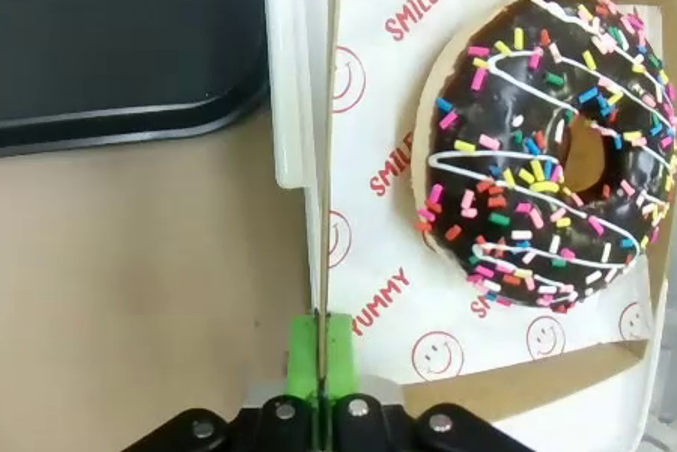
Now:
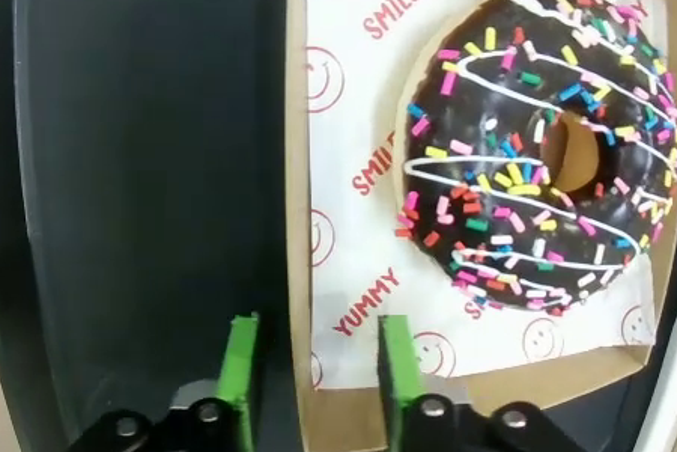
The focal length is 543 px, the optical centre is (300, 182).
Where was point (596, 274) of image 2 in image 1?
moved
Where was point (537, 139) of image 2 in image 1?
moved
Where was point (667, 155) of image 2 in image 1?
moved
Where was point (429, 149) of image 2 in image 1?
moved
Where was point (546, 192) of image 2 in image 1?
moved
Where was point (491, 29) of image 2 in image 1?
moved
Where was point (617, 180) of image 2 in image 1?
moved
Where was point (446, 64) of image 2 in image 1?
moved
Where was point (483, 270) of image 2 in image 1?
moved
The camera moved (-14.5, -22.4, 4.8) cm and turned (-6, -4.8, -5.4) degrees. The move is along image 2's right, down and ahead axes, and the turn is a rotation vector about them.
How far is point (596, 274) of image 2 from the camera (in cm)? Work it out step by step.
Same point in image 1: it moved, so can't triangulate
Estimated depth ~ 13.0 cm
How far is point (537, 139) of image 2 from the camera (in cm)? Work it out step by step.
Same point in image 1: it moved, so can't triangulate
Estimated depth ~ 12.0 cm
